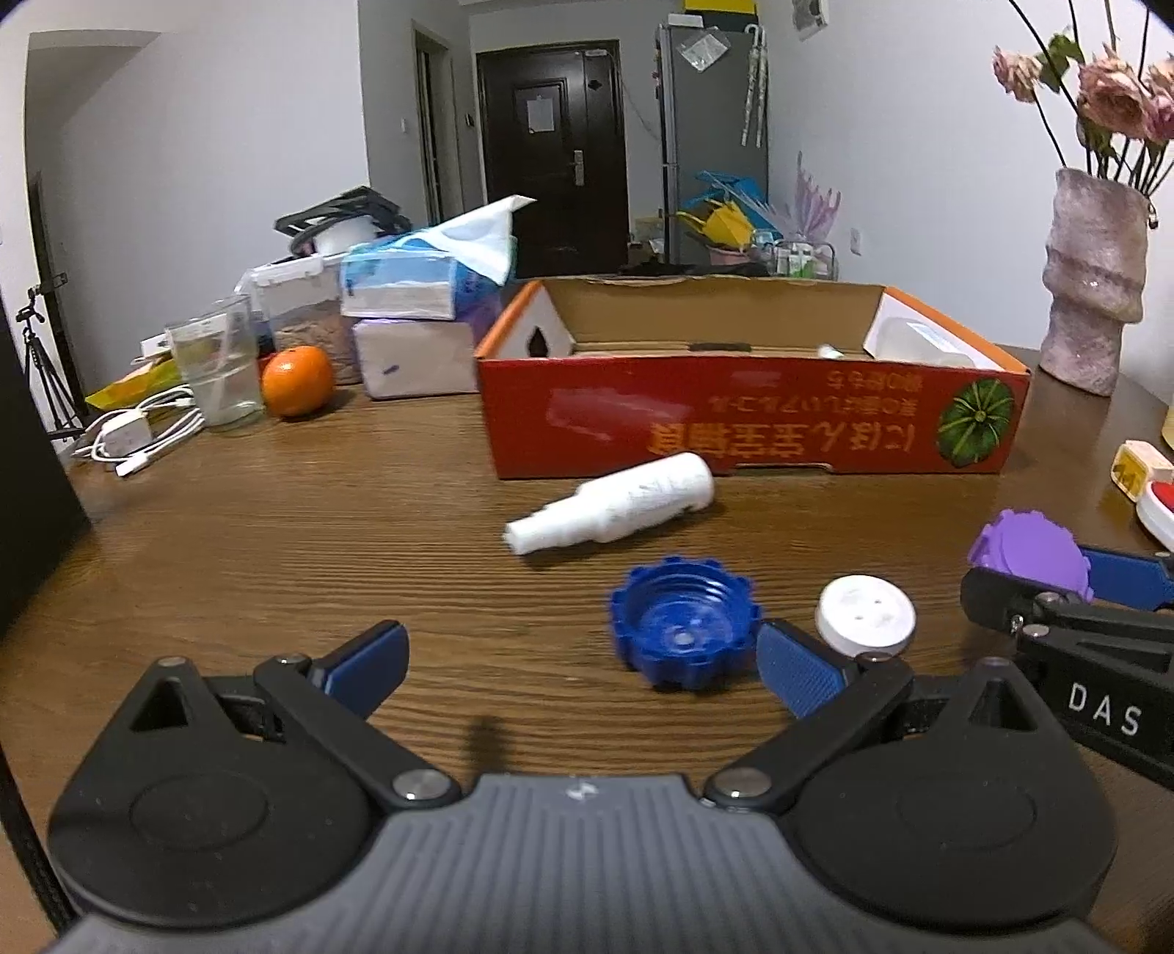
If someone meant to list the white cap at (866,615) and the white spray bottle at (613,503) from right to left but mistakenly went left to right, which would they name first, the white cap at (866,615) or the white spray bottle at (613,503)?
The white spray bottle.
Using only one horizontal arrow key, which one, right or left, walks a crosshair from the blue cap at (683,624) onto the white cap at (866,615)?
Right.
